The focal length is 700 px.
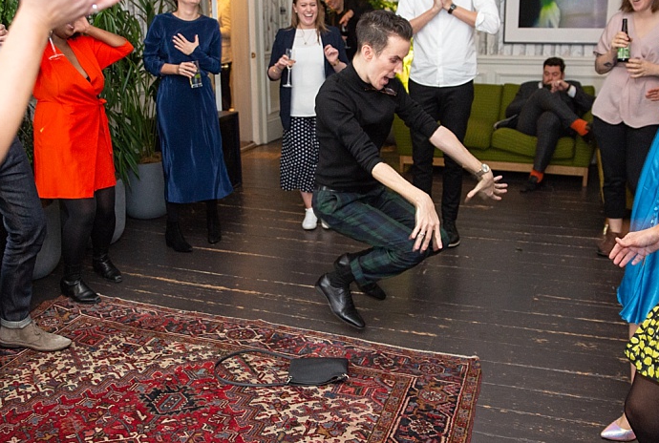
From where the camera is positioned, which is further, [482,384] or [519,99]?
[519,99]

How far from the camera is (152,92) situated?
4423 mm

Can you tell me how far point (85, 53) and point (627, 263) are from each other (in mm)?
2496

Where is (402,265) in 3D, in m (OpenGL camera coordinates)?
(0.32, -0.19, -3.05)

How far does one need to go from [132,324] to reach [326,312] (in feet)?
2.92

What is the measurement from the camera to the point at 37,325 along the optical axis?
315 cm

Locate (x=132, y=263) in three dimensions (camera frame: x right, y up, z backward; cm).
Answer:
(-112, -24, -397)

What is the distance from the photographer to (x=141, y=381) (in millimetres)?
2698

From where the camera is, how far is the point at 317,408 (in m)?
2.50

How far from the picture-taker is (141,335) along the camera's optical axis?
10.1 feet

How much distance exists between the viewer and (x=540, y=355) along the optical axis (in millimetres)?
2860

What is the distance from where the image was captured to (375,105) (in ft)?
9.83

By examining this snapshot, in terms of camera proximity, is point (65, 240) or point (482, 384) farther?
point (65, 240)

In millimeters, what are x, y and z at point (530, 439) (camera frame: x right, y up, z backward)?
(656, -710, -2307)

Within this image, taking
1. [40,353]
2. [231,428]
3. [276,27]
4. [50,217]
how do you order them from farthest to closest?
[276,27] → [50,217] → [40,353] → [231,428]

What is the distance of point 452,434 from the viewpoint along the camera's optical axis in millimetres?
2336

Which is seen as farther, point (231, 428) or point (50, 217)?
point (50, 217)

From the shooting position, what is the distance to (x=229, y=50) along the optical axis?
8.72 m

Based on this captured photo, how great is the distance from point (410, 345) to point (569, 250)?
1616 millimetres

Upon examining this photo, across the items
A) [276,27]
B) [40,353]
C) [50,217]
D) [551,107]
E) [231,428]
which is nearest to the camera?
[231,428]

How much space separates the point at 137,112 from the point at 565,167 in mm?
3483

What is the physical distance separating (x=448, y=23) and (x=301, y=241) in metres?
1.58

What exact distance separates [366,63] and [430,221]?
0.74 metres
